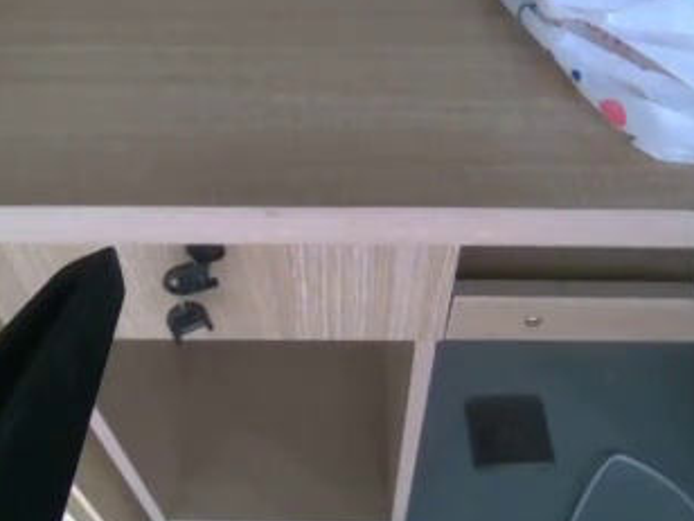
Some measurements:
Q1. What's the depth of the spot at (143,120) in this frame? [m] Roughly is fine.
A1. 0.41 m

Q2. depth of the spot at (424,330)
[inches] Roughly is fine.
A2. 19 in

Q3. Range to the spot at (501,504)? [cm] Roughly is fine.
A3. 100 cm

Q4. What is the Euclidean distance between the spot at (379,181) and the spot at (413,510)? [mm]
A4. 721 mm

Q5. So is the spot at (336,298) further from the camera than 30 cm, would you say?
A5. yes

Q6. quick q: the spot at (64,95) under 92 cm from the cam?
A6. yes

